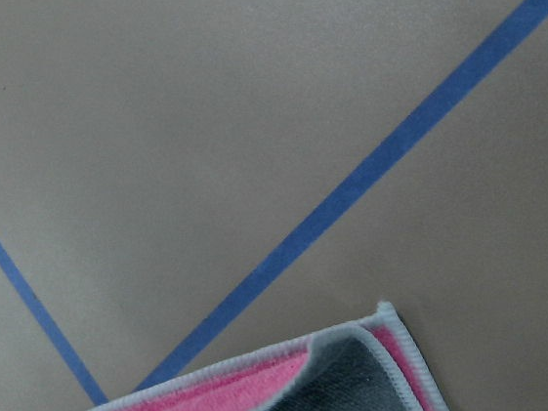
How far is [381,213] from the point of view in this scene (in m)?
0.184

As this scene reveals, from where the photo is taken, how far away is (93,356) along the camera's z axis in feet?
0.820

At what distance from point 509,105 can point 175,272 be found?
0.541 feet

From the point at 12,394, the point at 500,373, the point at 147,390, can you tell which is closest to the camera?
the point at 500,373

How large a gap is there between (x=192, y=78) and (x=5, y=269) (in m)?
0.168

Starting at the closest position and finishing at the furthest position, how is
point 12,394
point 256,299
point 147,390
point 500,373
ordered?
point 500,373 → point 256,299 → point 147,390 → point 12,394

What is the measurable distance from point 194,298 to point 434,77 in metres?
0.147

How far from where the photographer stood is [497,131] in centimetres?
16.5

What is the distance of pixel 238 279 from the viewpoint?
0.211 meters

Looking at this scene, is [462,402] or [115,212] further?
[115,212]

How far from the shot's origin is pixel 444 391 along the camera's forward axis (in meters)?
0.176

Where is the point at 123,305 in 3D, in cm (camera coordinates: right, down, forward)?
(-7.9, 5.3, 24.0)

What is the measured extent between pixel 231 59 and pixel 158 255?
0.102 metres

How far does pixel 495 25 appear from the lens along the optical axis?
0.538ft

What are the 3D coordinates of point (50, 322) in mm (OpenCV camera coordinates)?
(-128, 67, 262)

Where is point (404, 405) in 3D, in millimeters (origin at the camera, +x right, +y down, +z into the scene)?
(52, 80, 178)

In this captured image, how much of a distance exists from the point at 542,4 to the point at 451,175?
68mm

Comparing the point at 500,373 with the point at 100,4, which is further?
the point at 100,4

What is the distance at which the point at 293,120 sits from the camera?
7.77 inches

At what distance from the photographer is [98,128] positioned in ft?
0.795

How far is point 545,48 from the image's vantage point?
15.8cm

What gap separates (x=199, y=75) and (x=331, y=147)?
7.5 centimetres

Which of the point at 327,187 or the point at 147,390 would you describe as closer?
the point at 327,187
